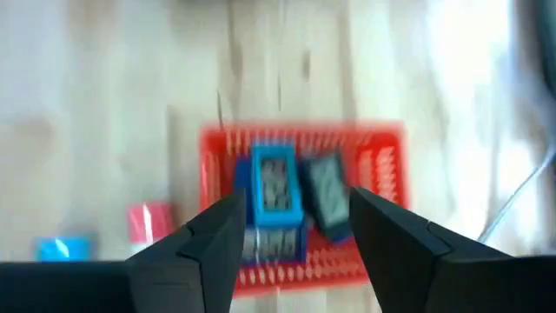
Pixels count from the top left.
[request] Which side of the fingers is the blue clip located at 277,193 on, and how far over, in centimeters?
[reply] 1.0 centimeters to the left
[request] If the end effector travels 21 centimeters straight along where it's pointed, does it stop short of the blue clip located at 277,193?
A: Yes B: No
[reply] B
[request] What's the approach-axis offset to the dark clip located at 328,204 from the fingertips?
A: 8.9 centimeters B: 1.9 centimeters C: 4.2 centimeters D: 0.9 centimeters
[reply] A
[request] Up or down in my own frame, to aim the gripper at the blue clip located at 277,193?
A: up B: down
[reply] B
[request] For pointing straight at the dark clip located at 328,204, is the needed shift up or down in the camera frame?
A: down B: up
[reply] A
